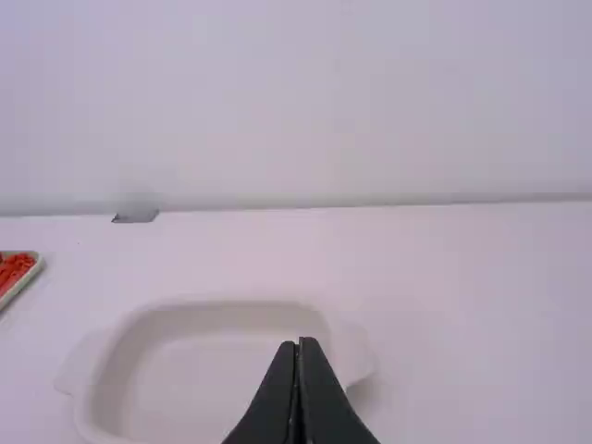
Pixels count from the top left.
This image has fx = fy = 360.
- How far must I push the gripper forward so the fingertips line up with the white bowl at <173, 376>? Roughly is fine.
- 15 cm
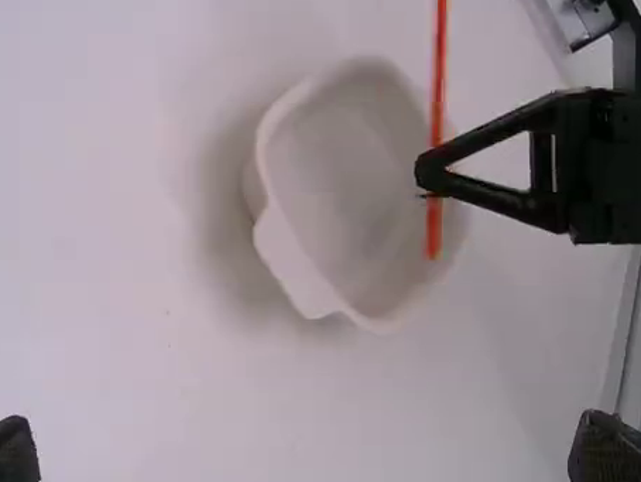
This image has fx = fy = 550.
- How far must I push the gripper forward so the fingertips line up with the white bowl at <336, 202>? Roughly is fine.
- 27 cm
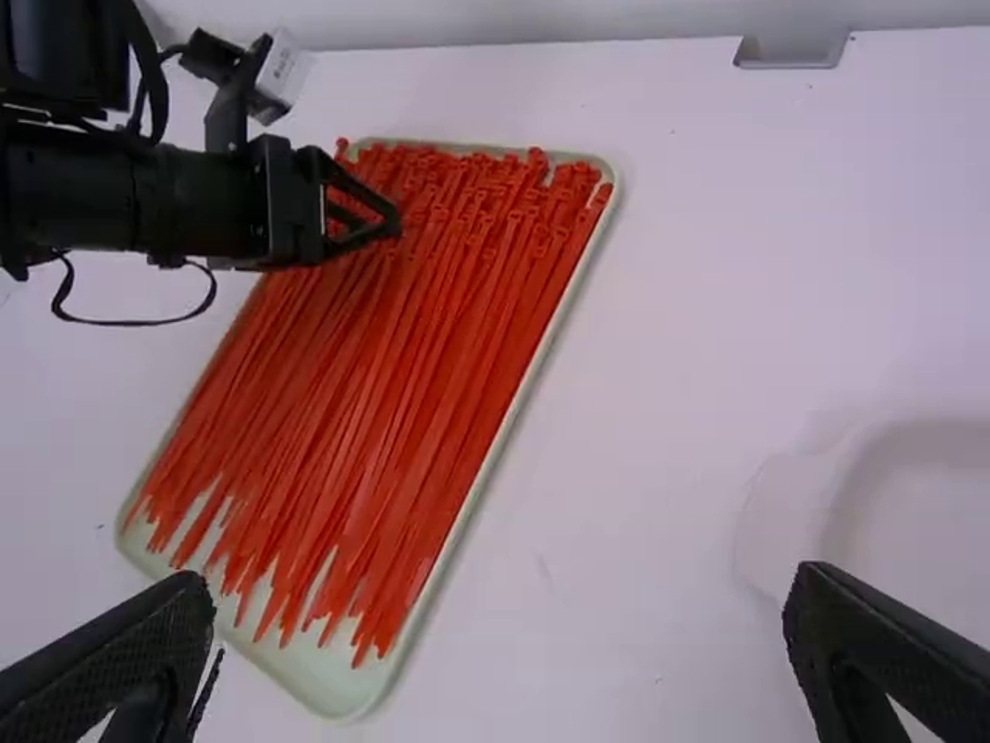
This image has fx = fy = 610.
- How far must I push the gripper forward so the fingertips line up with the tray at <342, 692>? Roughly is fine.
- 15 cm
